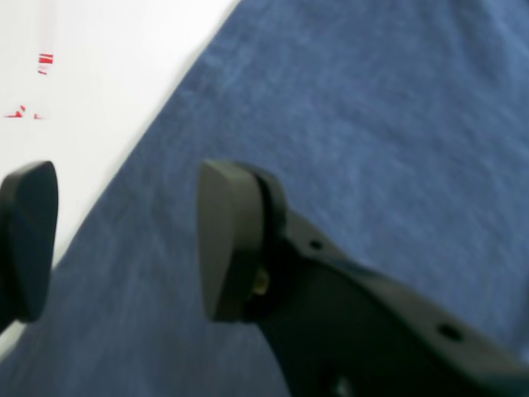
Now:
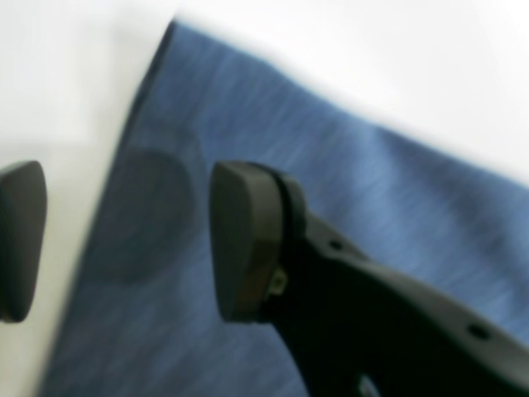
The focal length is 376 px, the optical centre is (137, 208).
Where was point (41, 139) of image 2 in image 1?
[125, 104]
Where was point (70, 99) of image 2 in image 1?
[139, 83]
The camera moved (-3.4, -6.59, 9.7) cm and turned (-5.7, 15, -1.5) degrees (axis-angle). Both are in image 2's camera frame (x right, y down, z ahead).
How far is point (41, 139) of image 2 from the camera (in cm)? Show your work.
In image 1: (125, 104)
Lens distortion: small
Without the rotation = (125, 104) rotated by (5.7, -15, 1.5) degrees = (25, 55)
Parallax in y = 55 - 139 = -84 px
Pixels from centre = 55 - 208 = -153 px
Depth = (focal length · move down - pixels from centre · move ahead) / parallax = (376 · (-6.59) - (-153) · 9.7) / (-84) = (-2477.84 - (-1484.1)) / (-84) = -993.74 / (-84) = 11.8 cm
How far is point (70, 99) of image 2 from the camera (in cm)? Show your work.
In image 1: (139, 83)
Lens distortion: small
Without the rotation = (139, 83) rotated by (5.7, -15, 1.5) degrees = (40, 33)
Parallax in y = 33 - 99 = -66 px
Pixels from centre = 33 - 208 = -175 px
Depth = (focal length · move down - pixels from centre · move ahead) / parallax = (376 · (-6.59) - (-175) · 9.7) / (-66) = (-2477.84 - (-1697.5)) / (-66) = -780.34 / (-66) = 11.8 cm
